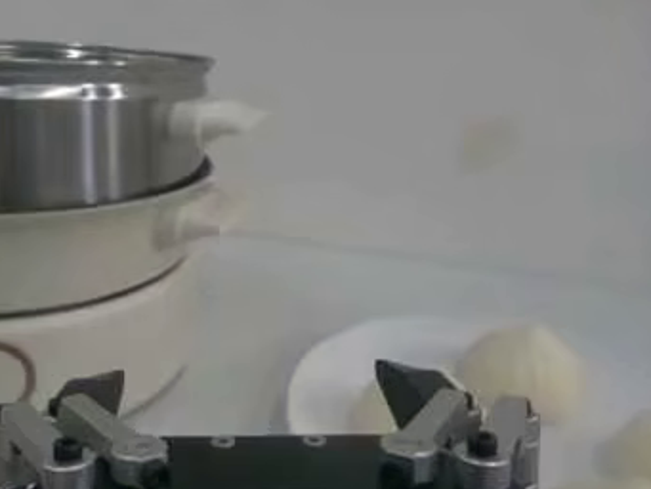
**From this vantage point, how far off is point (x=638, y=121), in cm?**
69.6

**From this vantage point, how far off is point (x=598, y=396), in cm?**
50.2

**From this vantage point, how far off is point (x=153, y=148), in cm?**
35.0

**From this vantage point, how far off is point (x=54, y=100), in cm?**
29.0

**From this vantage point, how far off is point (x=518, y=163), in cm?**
71.9

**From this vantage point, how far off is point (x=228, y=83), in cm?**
72.0

